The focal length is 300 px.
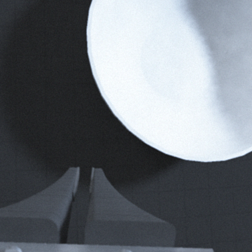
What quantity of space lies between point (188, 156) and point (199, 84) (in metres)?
0.098

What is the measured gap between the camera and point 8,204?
25.6 cm

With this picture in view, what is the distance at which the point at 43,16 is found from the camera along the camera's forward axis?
275 millimetres

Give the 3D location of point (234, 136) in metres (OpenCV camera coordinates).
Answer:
(0.099, 0.010, 0.275)

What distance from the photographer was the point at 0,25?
0.871 ft

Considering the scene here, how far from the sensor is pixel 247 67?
0.304 m

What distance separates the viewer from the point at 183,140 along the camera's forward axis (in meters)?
0.272

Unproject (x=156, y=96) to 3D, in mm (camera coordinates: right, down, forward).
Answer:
(30, -29, 291)

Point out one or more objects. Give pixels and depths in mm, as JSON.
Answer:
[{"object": "bowl", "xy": [196, 54], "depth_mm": 305}]

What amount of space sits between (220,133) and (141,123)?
0.076 meters

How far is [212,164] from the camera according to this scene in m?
0.305

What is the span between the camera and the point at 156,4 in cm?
29.3

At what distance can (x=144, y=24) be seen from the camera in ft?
0.960
